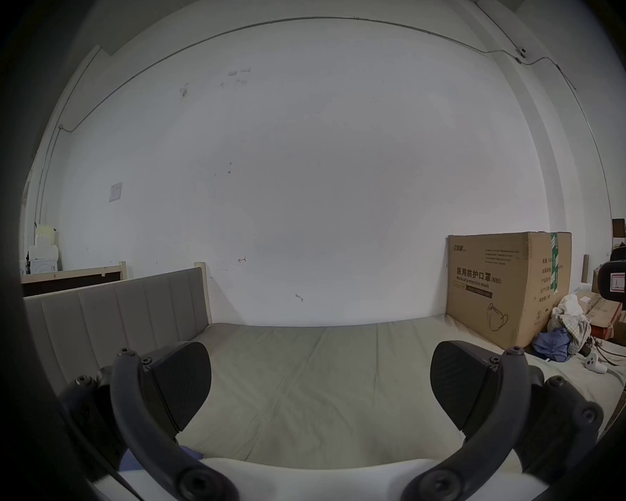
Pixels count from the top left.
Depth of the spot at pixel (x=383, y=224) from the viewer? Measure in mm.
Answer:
1090 mm
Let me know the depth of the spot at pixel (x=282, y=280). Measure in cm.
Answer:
113.2 cm
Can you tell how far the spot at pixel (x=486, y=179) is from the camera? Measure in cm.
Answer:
102.1 cm
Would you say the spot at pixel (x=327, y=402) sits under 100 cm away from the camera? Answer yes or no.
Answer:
Yes
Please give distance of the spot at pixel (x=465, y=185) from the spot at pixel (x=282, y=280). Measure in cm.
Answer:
133.9 cm
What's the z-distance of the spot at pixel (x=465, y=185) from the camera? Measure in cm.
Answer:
104.0 cm
